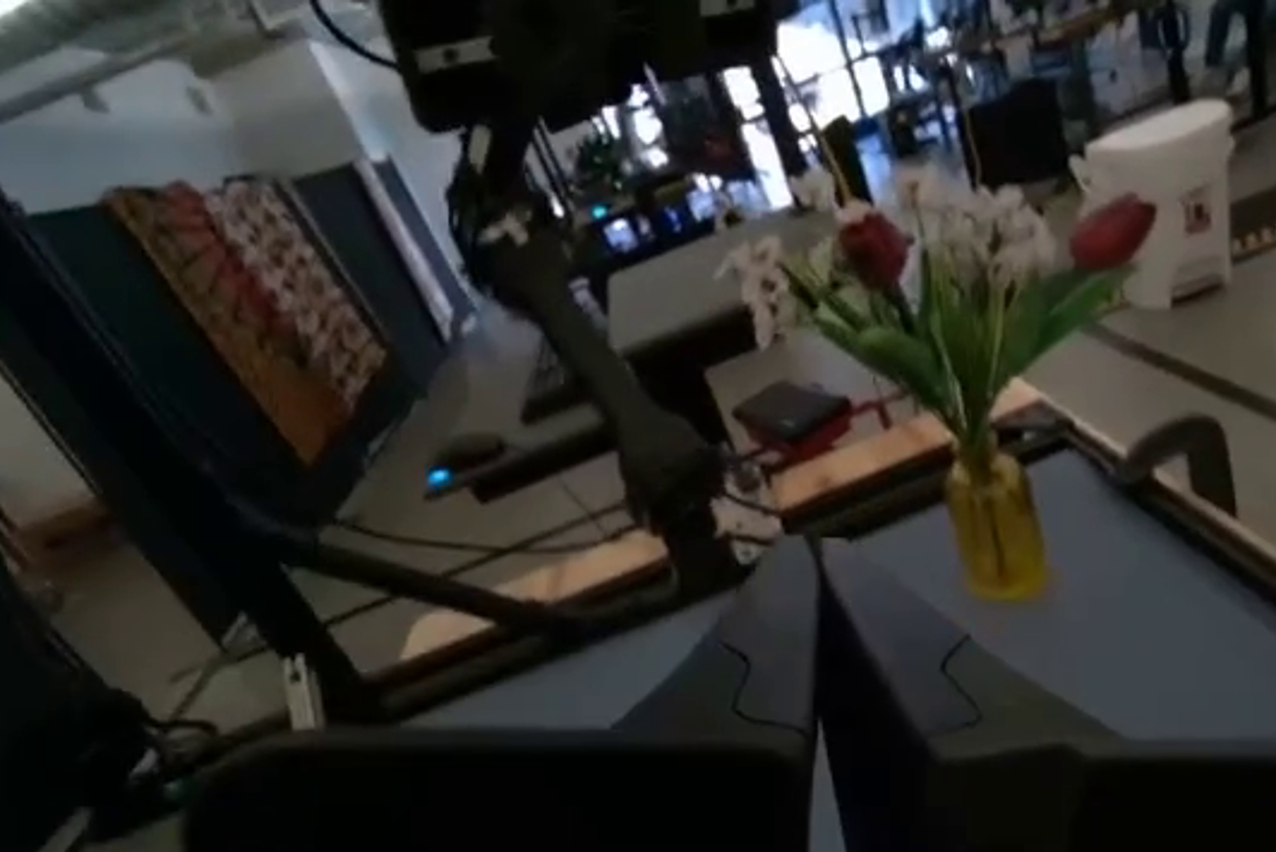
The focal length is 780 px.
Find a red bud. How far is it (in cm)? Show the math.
Pixel: (1111, 231)
Edge pixels: (1100, 207), (1127, 260)
Size in the image = √((1127 - 1100)² + (260 - 207)²) = 59 px
True size ≈ 3.2 cm
Depth = focal length · true size / size in the image = 780 · 3.2 / 59 = 42.3 cm
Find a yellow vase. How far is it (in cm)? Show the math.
Pixel: (989, 500)
Edge pixels: (955, 536), (1036, 515)
Size in the image = √((1036 - 955)² + (536 - 515)²) = 84 px
True size ≈ 6.1 cm
Depth = focal length · true size / size in the image = 780 · 6.1 / 84 = 56.6 cm
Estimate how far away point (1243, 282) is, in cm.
269.6
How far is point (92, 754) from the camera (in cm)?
71.8
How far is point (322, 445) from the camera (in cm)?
388.2
